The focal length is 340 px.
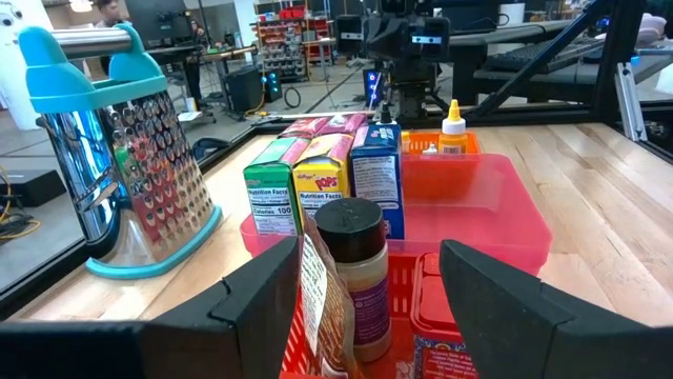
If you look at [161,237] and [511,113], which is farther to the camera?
[511,113]

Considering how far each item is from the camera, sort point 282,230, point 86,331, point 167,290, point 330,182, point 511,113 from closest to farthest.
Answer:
point 86,331
point 330,182
point 282,230
point 167,290
point 511,113

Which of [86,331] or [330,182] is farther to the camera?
[330,182]

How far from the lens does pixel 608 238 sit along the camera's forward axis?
33.5 cm

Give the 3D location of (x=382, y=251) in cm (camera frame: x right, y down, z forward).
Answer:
(2.3, 3.2, 18.6)

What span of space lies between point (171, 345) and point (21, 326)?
15 millimetres

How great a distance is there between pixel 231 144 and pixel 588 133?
619 millimetres

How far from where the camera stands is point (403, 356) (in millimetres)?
227

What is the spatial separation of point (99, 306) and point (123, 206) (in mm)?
95

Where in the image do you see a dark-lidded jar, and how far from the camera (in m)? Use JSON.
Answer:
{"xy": [355, 276], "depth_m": 0.186}

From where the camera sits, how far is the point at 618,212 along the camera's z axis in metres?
0.368

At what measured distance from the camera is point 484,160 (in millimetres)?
383

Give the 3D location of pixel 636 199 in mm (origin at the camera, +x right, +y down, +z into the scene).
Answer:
(340, 8, 385)

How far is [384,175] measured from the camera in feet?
0.799

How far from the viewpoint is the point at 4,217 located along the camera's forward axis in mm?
2284

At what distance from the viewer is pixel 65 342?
0.035 metres

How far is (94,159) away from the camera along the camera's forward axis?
0.318 meters

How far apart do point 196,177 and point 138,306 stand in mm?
166
